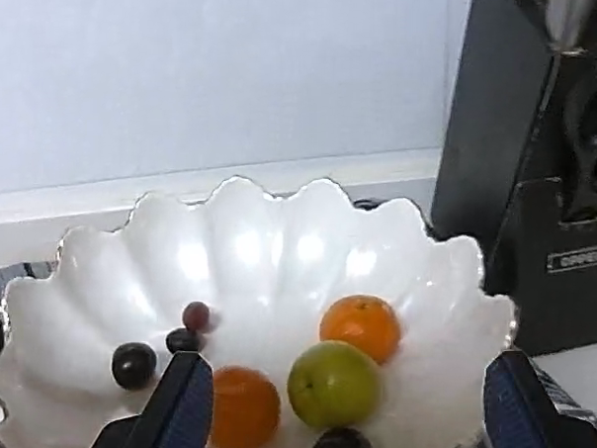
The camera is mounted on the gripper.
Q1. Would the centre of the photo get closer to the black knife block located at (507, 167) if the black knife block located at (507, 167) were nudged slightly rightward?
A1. No.

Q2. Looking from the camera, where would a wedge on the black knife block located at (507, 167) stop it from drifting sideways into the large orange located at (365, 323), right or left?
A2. Left.

